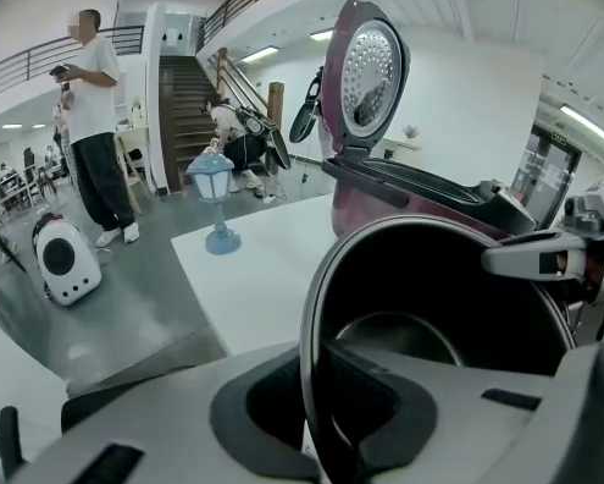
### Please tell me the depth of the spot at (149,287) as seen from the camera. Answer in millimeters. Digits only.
871

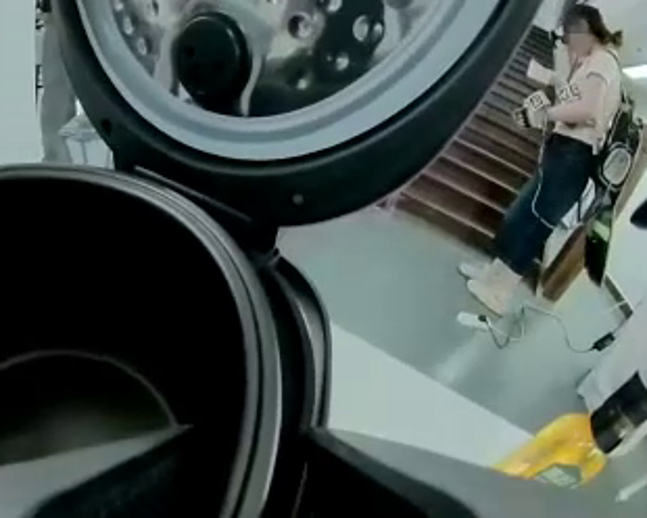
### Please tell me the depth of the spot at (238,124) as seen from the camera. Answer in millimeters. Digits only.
148

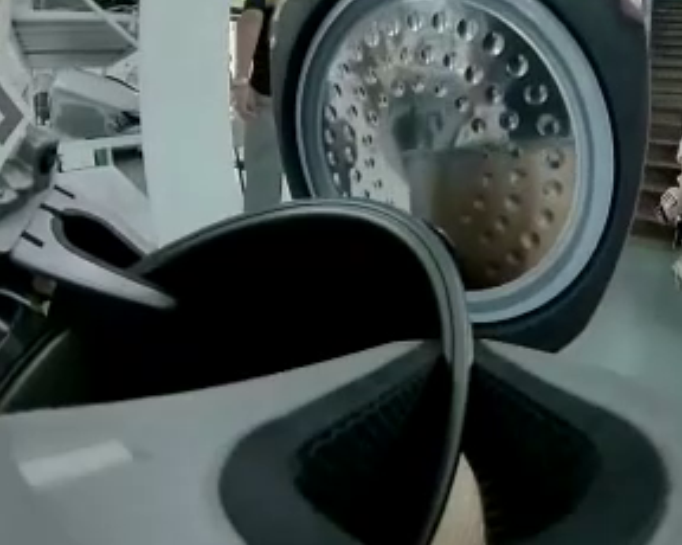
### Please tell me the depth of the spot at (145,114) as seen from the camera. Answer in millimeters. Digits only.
1082

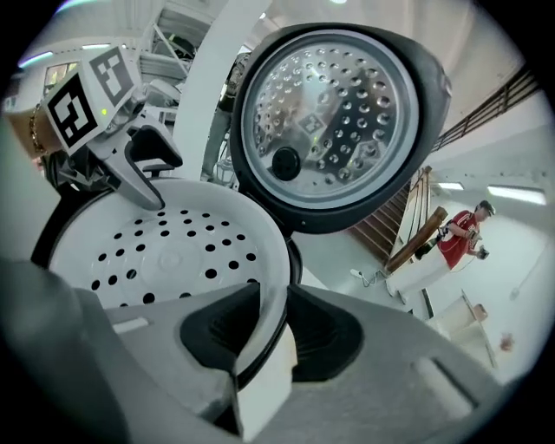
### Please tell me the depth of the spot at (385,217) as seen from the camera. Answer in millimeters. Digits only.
2193

